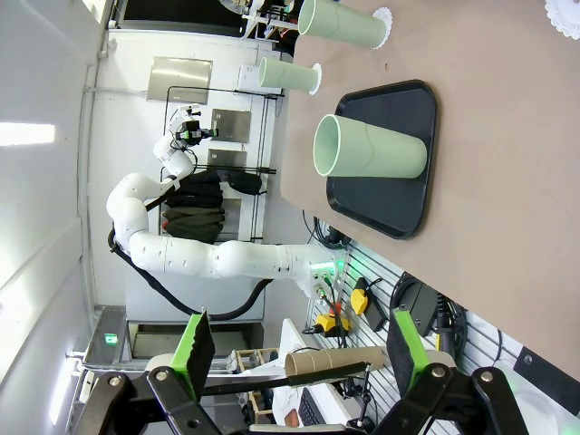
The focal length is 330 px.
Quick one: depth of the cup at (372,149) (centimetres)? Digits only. 43.0
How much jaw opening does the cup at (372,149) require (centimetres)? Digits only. 7.4
